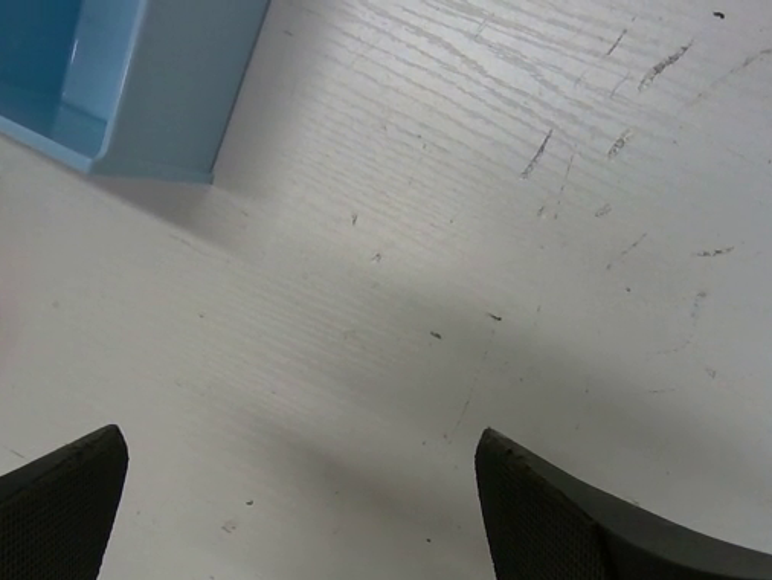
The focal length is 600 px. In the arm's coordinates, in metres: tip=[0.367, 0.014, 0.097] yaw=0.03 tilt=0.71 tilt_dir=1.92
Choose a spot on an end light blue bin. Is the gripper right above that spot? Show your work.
End light blue bin: pixel (37, 72)
Spot straight below the gripper: (367, 369)
Offset right in the image: about -0.121 m
Offset up in the image: about 0.109 m
Image right, in the arm's axes = (cos(yaw), sin(yaw)) = (cos(0.03), sin(0.03)) = (1.000, 0.030)
Image up, in the arm's axes = (-sin(yaw), cos(yaw)) = (-0.030, 1.000)
Move = offset right * image right + offset up * image up = -0.121 * (1.000, 0.030) + 0.109 * (-0.030, 1.000) = (-0.124, 0.105) m
Target = tip + move = (0.367, 0.014) + (-0.124, 0.105) = (0.243, 0.119) m
Distance to move = sqrt((-0.124)^2 + 0.105^2) = 0.162 m
Lined up (within 0.02 m)? 0.162 >= 0.02, so no
